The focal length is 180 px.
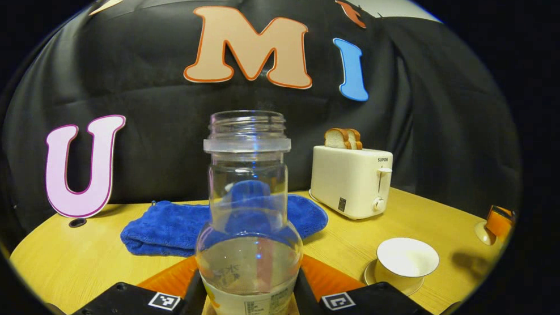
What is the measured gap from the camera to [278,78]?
491mm

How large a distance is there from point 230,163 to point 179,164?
437 mm

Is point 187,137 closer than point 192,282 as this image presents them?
No

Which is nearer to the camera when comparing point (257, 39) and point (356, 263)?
point (356, 263)

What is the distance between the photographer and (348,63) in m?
0.61

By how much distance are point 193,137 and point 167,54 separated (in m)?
0.29

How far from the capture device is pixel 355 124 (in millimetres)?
670

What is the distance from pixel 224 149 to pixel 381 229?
1.280ft

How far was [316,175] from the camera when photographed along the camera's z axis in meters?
0.54

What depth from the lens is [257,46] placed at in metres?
0.43

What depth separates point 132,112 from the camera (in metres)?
0.35

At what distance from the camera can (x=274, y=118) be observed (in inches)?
3.30

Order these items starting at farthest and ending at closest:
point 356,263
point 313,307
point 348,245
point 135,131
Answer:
1. point 135,131
2. point 348,245
3. point 356,263
4. point 313,307

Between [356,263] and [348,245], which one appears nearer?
[356,263]

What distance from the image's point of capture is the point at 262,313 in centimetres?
7.1

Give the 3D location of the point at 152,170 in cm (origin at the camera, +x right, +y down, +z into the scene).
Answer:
(-34.5, 3.3, 40.5)

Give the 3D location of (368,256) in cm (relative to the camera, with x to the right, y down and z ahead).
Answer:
(15.1, 17.2, 22.5)

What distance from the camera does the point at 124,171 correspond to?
366mm

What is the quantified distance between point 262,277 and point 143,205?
1.570 feet

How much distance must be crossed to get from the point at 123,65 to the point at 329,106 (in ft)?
2.22

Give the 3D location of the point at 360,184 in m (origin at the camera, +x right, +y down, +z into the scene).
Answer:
(0.179, 0.062, 0.368)

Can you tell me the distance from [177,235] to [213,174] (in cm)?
21.3

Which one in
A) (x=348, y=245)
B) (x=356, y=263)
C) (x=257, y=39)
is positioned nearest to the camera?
(x=356, y=263)
